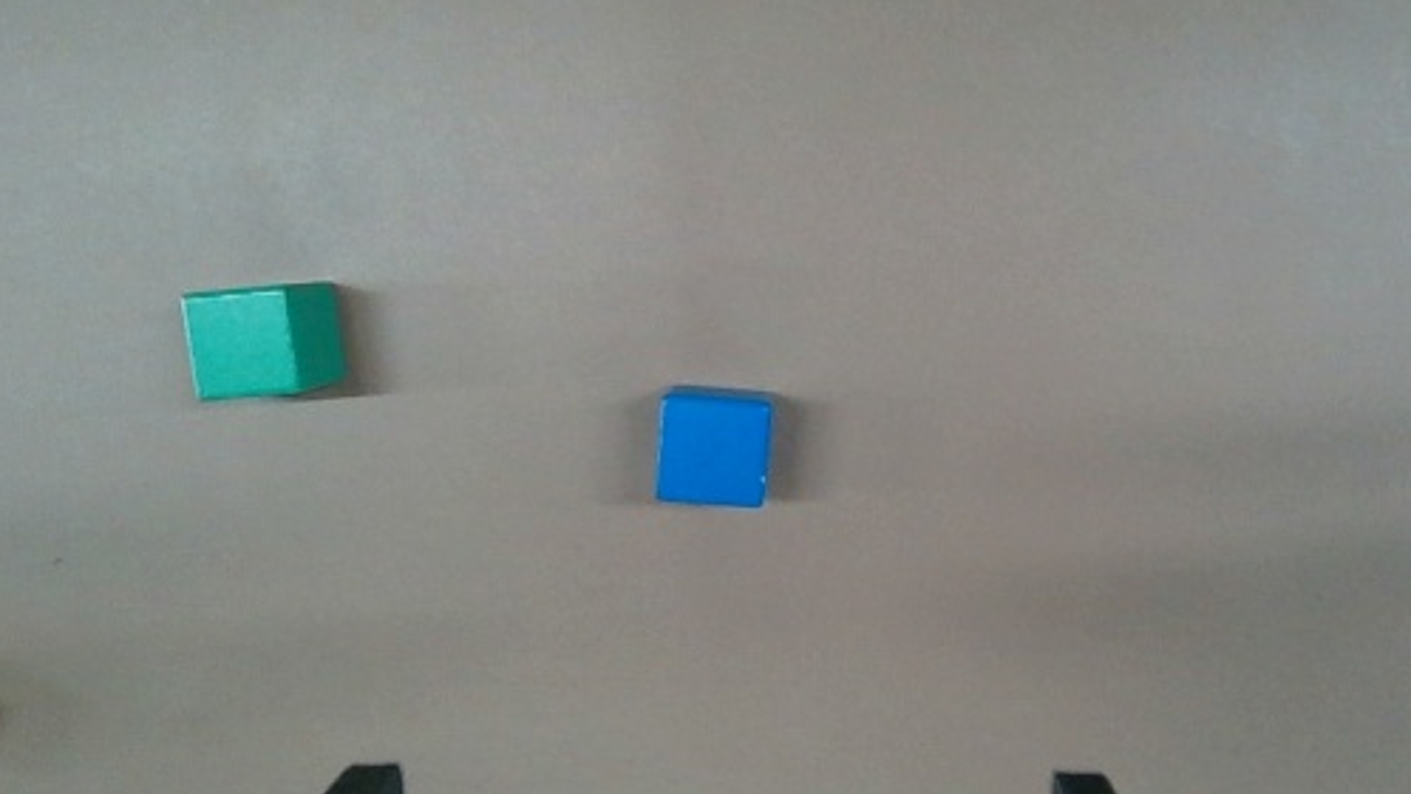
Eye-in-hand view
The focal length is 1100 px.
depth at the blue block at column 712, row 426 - 500 millimetres.
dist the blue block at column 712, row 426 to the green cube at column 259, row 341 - 212 millimetres.
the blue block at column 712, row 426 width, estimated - 49 millimetres.
